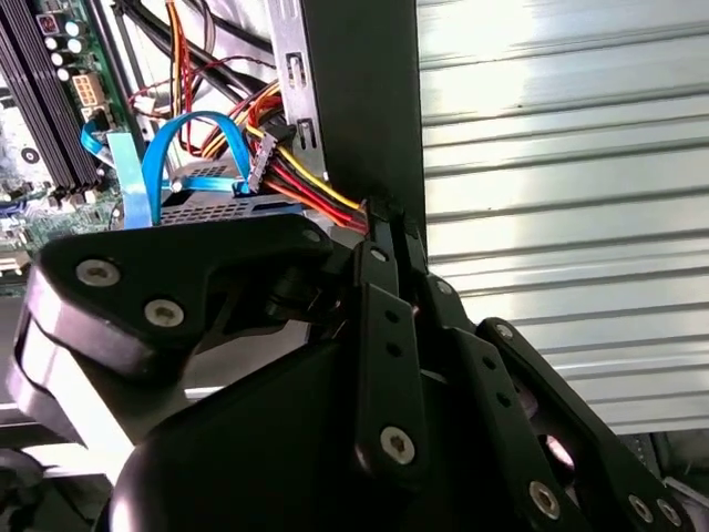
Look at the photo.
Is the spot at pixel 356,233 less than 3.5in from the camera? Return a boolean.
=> False
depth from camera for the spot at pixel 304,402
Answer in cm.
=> About 7.4cm.
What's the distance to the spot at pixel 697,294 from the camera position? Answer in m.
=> About 0.400m.
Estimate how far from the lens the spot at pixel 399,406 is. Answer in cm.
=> About 7.2cm.
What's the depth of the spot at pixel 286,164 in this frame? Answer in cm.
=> About 16.4cm.
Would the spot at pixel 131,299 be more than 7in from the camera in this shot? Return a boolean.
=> False
